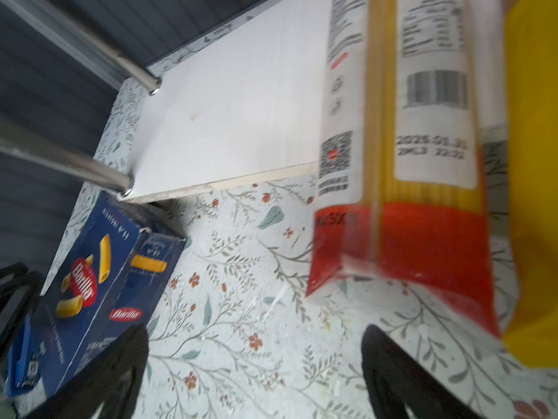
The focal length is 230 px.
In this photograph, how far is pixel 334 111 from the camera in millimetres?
154

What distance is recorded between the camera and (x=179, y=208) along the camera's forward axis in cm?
33.2

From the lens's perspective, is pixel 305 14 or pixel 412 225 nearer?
pixel 412 225

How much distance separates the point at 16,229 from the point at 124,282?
47.0 cm

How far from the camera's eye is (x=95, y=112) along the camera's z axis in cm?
60.0

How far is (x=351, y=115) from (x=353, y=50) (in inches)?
1.87

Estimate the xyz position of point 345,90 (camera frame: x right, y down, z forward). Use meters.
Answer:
(0.041, -0.070, 0.152)

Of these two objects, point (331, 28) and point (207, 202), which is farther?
point (207, 202)

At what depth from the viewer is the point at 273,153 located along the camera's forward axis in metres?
0.197

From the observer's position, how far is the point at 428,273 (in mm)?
107

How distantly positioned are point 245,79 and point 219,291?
219 millimetres

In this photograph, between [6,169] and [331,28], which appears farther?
[6,169]

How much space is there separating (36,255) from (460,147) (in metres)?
0.769

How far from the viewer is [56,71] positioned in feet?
1.706

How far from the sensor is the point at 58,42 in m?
0.519

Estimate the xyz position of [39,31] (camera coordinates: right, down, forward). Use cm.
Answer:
(-56.9, -39.7, 48.9)

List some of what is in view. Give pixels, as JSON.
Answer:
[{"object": "red-ended clear bag", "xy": [403, 217]}]

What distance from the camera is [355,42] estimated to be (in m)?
0.158
